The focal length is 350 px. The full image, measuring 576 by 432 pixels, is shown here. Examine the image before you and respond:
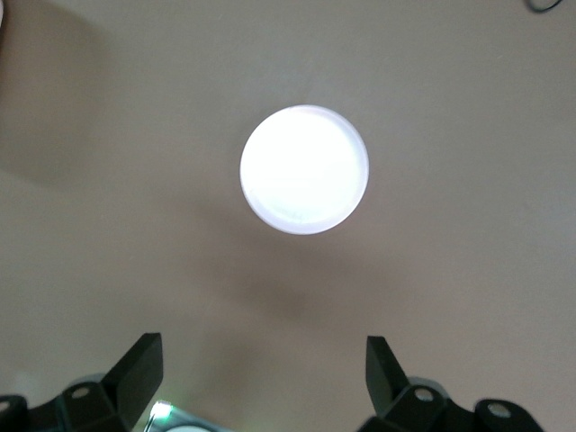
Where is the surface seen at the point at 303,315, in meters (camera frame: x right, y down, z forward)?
(0.022, 0.160, 0.568)

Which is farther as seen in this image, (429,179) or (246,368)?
(246,368)

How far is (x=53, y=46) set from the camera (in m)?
0.502

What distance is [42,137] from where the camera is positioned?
1.732ft

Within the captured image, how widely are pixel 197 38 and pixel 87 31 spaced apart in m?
0.160

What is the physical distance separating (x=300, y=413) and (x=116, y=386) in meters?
0.573

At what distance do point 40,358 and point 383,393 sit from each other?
697 mm

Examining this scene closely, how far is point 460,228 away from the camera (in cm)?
53.1

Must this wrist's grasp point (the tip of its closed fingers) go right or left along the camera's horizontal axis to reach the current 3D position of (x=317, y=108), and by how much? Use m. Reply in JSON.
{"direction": "right", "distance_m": 0.049}

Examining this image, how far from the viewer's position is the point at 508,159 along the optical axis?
1.671 ft

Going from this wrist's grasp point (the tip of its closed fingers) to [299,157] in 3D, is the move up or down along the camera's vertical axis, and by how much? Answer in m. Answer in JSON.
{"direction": "up", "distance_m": 0.148}

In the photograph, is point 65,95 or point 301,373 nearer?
point 65,95

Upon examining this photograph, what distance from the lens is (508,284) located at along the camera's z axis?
546mm

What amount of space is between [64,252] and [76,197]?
0.313ft

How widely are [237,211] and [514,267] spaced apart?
1.448 feet

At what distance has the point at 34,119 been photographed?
523mm

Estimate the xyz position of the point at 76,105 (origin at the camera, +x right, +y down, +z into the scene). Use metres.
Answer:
(-0.320, -0.168, 0.517)

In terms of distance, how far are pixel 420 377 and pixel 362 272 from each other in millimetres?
214

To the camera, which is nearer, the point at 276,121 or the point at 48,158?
the point at 276,121

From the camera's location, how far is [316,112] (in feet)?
1.623

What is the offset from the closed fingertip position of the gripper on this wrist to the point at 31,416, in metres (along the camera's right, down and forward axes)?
(-0.066, -0.001, -0.061)

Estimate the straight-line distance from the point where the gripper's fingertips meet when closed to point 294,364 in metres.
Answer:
0.462

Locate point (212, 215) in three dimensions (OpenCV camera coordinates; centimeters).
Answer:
(-12.0, -0.3, 54.2)

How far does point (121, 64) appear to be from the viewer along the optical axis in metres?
0.504

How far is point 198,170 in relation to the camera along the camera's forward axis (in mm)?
529
